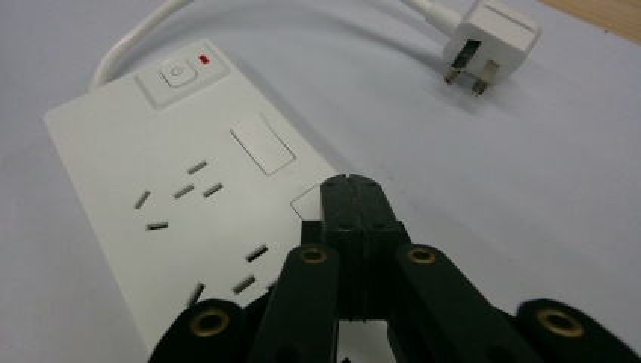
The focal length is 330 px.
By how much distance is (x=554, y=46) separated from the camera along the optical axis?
197mm

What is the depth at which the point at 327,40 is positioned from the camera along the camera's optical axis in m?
0.204

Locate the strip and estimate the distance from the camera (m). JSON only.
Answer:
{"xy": [153, 204], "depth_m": 0.122}

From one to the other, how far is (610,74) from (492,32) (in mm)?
89

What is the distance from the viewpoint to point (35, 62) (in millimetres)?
200

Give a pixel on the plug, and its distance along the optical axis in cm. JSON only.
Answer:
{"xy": [490, 37], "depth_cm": 15.4}

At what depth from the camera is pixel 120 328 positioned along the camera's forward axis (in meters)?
0.123

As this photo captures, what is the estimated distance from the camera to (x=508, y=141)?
6.40 inches

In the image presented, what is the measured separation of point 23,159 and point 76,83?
0.053 meters

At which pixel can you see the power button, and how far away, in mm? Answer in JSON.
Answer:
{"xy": [177, 73], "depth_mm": 153}

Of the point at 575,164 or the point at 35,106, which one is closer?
the point at 575,164

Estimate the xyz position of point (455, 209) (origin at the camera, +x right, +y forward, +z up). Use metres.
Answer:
(0.060, 0.145, -0.013)

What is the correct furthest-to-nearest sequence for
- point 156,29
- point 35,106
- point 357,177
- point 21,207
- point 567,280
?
point 156,29
point 35,106
point 21,207
point 567,280
point 357,177

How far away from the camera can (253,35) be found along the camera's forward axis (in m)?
0.209

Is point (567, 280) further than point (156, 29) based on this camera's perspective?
No

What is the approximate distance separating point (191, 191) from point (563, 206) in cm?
15.8

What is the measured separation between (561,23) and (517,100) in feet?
0.264

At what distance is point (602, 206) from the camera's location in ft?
0.473

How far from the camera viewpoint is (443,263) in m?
0.068

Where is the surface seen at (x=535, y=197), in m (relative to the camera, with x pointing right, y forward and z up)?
(0.097, 0.147, -0.007)
